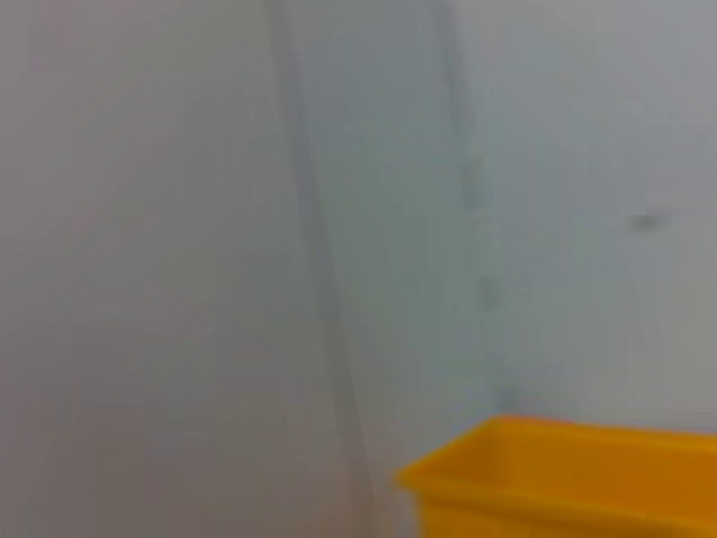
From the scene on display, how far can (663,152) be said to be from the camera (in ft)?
2.496

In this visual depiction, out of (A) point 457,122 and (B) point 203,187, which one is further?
(A) point 457,122

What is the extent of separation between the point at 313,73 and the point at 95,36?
0.720 ft

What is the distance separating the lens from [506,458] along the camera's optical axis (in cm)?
53.3

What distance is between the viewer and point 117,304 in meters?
0.379

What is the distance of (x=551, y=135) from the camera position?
0.814 meters

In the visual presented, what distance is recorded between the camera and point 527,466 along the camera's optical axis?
1.714 ft

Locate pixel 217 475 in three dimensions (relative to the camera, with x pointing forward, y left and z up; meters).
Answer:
(0.431, 0.084, -0.128)

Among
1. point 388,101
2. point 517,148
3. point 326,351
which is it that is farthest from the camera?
point 517,148

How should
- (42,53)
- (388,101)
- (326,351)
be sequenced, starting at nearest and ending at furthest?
(42,53)
(326,351)
(388,101)

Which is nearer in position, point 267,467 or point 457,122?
point 267,467

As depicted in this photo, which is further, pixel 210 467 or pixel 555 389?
pixel 555 389

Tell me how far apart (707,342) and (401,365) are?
0.357 metres

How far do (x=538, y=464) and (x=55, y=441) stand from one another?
1.121 ft

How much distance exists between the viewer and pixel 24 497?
326mm

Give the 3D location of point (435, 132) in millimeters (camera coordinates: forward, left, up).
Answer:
(797, -98, 162)

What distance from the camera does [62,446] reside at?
0.345m

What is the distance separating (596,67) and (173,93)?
0.539m

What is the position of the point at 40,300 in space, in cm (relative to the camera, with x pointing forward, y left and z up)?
(34.1, 15.4, -1.5)

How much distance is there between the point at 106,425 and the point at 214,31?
0.266 meters

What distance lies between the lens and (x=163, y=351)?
1.322ft

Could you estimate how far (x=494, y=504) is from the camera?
0.401 metres

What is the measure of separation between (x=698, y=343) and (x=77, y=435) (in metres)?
0.666
